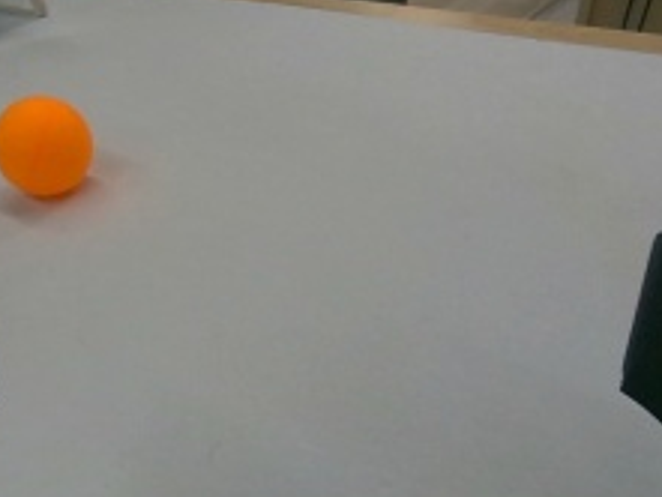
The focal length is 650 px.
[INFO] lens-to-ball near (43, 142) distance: 24.3 centimeters
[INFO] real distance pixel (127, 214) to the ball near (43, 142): 4.2 centimeters
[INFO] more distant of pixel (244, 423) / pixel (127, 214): pixel (127, 214)
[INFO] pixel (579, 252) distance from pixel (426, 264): 5.1 centimeters
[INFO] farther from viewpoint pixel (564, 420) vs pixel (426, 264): pixel (426, 264)
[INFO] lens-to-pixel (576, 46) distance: 38.6 centimeters
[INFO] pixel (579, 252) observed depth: 22.6 centimeters
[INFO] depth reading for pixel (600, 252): 22.6 centimeters
